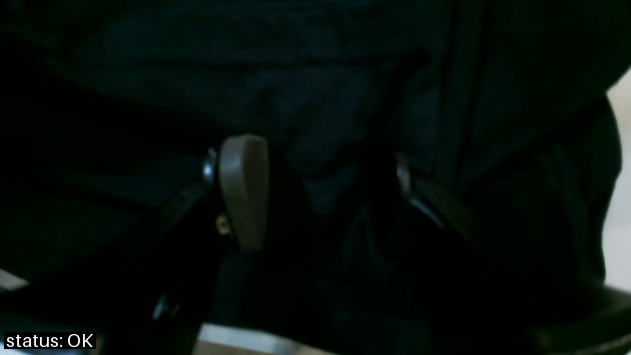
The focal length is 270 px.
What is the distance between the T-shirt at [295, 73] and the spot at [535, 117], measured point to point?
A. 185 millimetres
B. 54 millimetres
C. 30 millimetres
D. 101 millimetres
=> D. 101 millimetres
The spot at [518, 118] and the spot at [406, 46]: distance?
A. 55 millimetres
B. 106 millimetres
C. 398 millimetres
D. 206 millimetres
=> A. 55 millimetres
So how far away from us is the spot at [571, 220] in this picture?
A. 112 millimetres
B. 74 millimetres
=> A. 112 millimetres
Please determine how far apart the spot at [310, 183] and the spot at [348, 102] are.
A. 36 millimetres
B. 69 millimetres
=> A. 36 millimetres
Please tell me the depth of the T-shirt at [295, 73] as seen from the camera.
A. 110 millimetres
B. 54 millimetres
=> A. 110 millimetres
